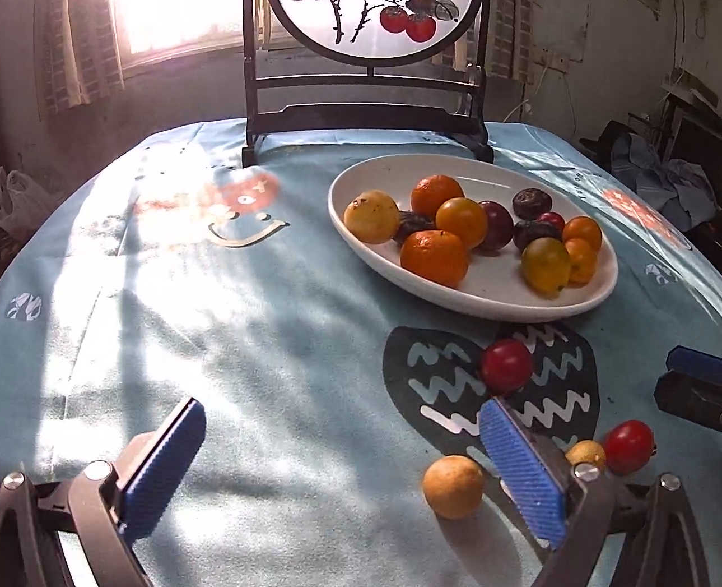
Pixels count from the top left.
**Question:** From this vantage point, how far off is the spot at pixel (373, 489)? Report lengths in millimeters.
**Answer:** around 138 mm

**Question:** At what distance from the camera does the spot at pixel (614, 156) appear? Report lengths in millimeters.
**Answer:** around 894 mm

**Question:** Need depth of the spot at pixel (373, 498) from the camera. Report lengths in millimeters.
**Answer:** around 134 mm

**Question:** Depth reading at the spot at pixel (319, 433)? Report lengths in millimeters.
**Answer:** around 158 mm

